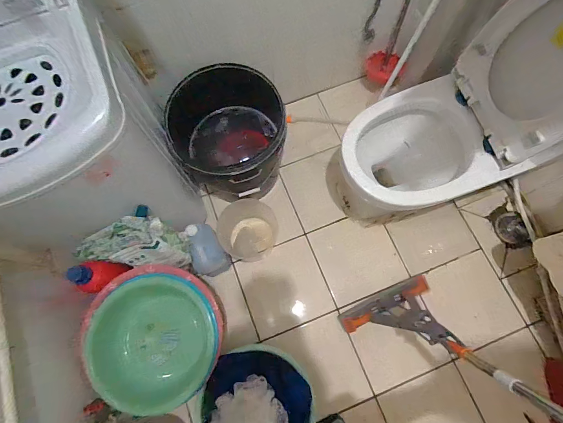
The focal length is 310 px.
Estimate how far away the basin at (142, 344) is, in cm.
91.3
